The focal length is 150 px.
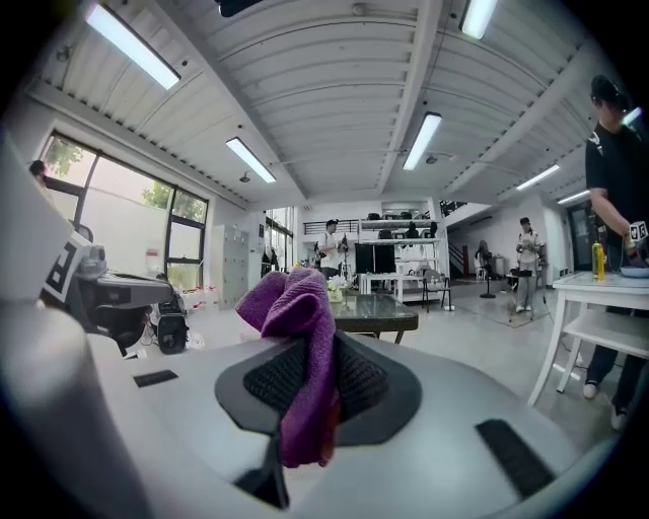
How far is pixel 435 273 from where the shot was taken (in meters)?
2.732

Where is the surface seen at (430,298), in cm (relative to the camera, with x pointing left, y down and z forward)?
(-239.3, 94.6, 298.9)

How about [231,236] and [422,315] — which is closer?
[422,315]

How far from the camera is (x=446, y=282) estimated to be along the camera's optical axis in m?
2.639

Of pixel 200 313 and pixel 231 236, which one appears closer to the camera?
pixel 200 313

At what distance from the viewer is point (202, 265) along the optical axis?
3197 mm

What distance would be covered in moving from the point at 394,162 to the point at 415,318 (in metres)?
3.165

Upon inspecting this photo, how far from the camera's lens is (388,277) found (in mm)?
2369

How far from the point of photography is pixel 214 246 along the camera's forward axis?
307.0 cm

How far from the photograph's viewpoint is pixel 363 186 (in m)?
3.714

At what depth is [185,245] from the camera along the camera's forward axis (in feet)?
8.985

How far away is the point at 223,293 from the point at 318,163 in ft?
11.153

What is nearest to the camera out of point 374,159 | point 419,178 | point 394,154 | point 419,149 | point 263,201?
point 419,149

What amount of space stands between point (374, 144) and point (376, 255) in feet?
6.384

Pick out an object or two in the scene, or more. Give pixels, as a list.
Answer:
- cloth (295, 303)

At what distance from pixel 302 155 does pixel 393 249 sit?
2395mm

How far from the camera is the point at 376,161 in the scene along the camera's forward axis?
8.866ft

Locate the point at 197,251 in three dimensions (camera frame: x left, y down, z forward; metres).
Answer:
(3.036, -0.111, 3.067)
